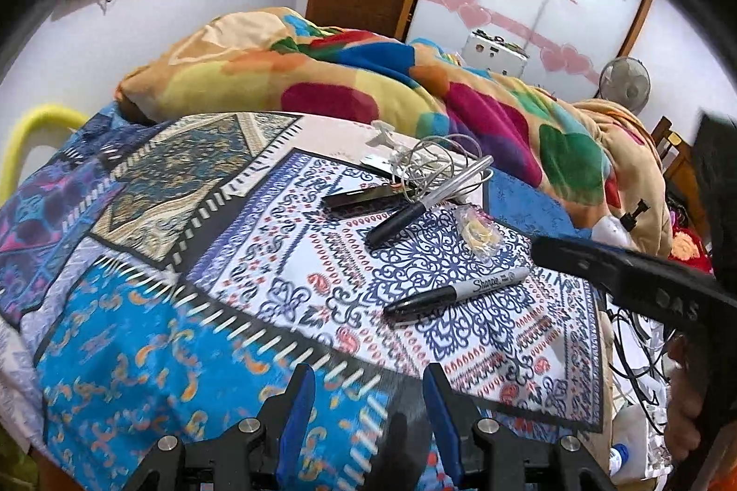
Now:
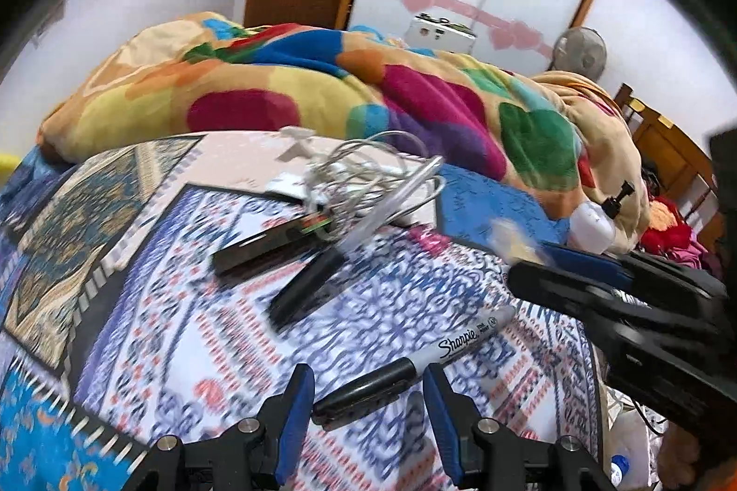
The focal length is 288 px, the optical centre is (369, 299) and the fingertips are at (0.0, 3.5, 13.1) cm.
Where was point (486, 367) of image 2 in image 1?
[513, 304]
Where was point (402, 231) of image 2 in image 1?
[458, 207]
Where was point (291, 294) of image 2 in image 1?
[382, 231]
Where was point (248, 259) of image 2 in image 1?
[352, 202]
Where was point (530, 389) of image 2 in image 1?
[545, 329]
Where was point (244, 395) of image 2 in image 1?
[344, 287]
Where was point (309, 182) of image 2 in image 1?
[394, 163]
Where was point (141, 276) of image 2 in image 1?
[260, 203]
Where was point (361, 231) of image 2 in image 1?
[431, 199]
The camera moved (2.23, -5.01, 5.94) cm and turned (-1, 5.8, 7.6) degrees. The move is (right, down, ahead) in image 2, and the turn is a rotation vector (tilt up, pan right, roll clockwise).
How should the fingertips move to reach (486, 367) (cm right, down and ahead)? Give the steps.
Same point in image 1: (513, 304)
Lens distortion: too large to triangulate
Estimated depth ≈ 14.7 cm
Right of the camera ≈ 6.5 cm
Down from the camera ≈ 3.8 cm
Offset = (right, down, depth) − fingertips = (6.5, 3.8, 14.7) − (0.0, 3.5, 13.1) = (6.5, 0.3, 1.6) cm
Would closing now pinch that exact spot? no
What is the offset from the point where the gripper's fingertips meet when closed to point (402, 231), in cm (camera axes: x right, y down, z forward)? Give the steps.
Same point in image 1: (458, 207)
Lens distortion: too large to triangulate
Estimated depth ≈ 18.5 cm
Right of the camera = (x − centre x) × depth / focal length = (402 − 369) × 18.5 / 288 = 2.1 cm
Down from the camera = (y − centre y) × depth / focal length = (231 − 299) × 18.5 / 288 = -4.4 cm
Offset = (right, down, depth) − fingertips = (2.1, -4.4, 18.5) − (0.0, 3.5, 13.1) = (2.1, -7.9, 5.4) cm
Would closing now pinch that exact spot? no
